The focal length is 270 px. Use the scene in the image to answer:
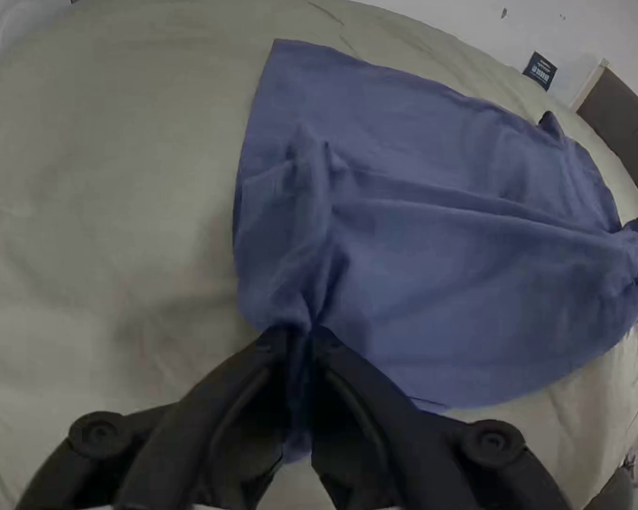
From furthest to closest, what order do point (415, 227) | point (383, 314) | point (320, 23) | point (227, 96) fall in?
point (320, 23)
point (227, 96)
point (415, 227)
point (383, 314)

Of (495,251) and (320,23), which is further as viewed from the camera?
(320,23)

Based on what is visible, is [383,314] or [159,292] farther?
[383,314]

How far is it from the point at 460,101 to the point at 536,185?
0.437 ft

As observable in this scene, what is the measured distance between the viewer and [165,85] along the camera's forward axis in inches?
6.83

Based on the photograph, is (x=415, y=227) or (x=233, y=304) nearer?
(x=233, y=304)

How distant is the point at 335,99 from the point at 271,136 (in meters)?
0.079

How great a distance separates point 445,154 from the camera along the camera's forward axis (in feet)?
0.667

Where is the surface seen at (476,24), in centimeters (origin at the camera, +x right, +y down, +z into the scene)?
(58.7, -78.1, 59.4)

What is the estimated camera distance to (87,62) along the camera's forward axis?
17.1cm

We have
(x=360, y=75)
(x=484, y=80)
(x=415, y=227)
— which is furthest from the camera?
(x=484, y=80)

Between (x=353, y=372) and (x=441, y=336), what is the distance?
8.6 centimetres

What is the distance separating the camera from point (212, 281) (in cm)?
12.3

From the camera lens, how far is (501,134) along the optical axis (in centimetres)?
24.5

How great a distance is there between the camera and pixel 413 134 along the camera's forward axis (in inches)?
8.04

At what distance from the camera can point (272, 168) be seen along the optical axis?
15.2 centimetres

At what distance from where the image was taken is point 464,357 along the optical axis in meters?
0.139

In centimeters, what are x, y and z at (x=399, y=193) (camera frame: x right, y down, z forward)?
(5.3, -3.9, 16.6)

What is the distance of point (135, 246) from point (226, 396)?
0.320 ft

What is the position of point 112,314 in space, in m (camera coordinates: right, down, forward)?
(-0.098, 0.032, 0.103)

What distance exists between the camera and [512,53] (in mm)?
653

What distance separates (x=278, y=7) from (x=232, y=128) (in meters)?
0.407

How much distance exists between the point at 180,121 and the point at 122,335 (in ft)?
0.487
